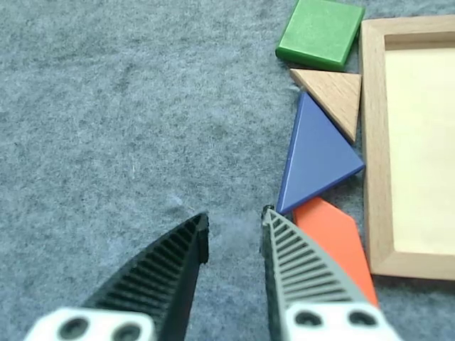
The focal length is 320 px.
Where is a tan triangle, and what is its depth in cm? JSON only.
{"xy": [335, 90], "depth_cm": 15.3}
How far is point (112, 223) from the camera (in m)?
0.167
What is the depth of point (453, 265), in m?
0.127
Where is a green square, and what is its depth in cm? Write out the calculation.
Pixel: (320, 32)
Edge pixels: (289, 20), (351, 44)
Apparent span = sqrt((351 - 289)**2 + (44 - 20)**2) = 66 px
True span ~ 3.4 cm
Distance = focal length * true span / apparent span = 320 * 3.4 / 66 = 16.5 cm
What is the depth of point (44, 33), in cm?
21.0
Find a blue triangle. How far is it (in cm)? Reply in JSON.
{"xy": [323, 159], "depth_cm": 14.2}
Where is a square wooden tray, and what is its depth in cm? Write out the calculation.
Pixel: (408, 52)
Edge pixels: (407, 18), (407, 275)
Apparent span = 275 - 18 = 257 px
True span ~ 11.9 cm
Distance = focal length * true span / apparent span = 320 * 11.9 / 257 = 14.8 cm
